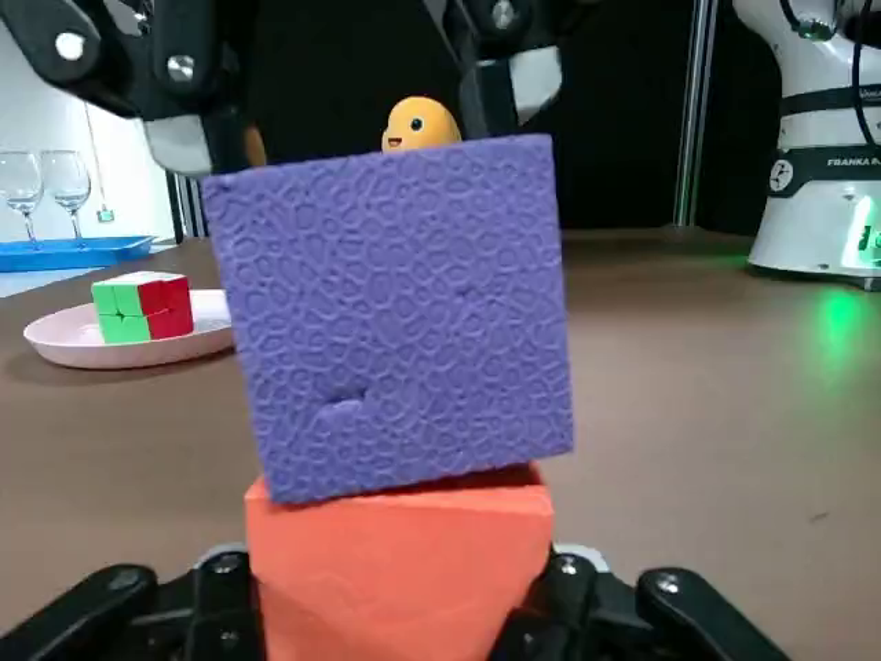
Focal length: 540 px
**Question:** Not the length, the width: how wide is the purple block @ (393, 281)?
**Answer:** Just about 5.6 cm.

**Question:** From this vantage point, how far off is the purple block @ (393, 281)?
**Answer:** I'd estimate 8.8 cm.

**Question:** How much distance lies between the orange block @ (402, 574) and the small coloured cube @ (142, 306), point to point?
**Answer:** About 37.6 cm, straight-line.

